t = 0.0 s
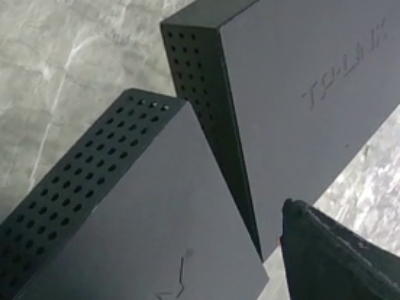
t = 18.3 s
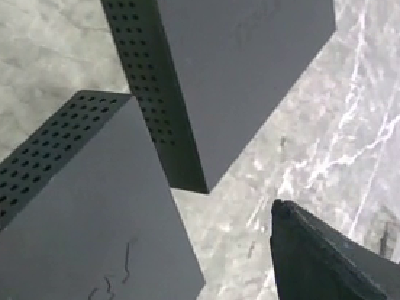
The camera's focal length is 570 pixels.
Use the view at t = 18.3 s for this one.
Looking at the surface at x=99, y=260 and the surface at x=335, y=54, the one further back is the surface at x=335, y=54.
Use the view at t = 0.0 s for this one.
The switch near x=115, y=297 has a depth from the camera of 16 centimetres.
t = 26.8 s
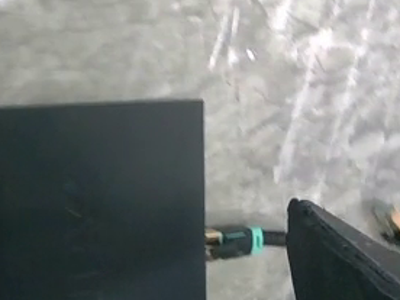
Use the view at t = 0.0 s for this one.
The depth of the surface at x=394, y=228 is 42 centimetres.
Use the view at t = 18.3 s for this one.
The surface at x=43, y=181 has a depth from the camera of 16 centimetres.
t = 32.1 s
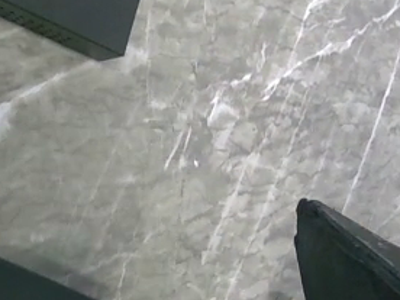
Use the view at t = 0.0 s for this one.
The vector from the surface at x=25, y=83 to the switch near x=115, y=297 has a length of 6 centimetres.
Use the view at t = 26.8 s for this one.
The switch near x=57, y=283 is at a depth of 18 centimetres.
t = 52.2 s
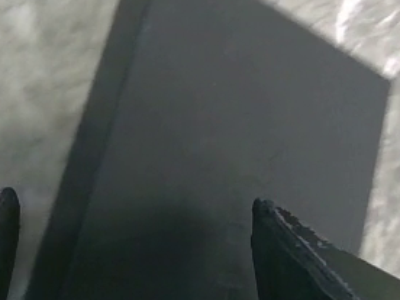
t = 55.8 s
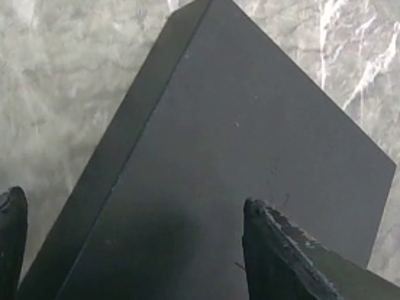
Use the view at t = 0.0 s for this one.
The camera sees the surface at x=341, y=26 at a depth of 23 centimetres.
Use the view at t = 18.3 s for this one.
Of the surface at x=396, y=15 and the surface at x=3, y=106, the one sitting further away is the surface at x=396, y=15.
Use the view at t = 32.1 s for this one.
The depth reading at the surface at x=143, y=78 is 31 centimetres.
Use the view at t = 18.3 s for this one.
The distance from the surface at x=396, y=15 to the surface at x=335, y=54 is 16 centimetres.
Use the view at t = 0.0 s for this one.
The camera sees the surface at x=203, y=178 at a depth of 18 centimetres.
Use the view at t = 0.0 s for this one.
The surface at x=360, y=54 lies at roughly 25 centimetres from the camera.
